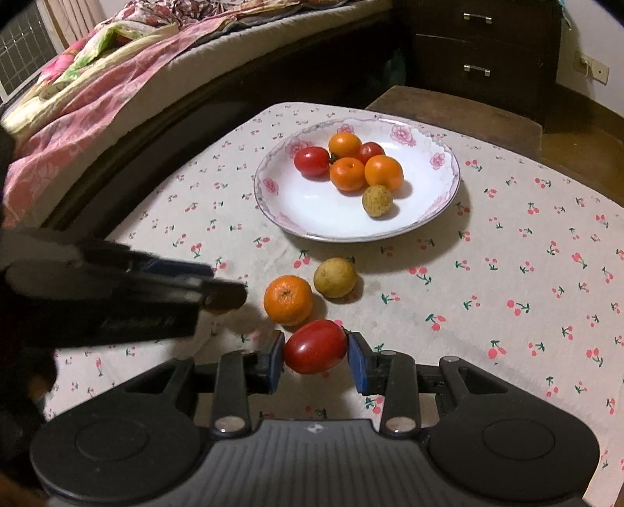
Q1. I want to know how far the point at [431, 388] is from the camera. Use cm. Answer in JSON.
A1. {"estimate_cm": 8.6}

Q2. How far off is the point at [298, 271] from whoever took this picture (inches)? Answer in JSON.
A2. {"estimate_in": 9.1}

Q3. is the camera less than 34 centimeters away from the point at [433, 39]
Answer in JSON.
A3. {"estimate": false}

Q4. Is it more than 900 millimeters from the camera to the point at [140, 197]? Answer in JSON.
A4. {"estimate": false}

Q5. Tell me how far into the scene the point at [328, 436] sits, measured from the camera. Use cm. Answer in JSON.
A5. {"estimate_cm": 5.4}

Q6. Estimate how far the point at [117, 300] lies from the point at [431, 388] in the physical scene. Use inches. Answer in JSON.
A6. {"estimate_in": 4.6}

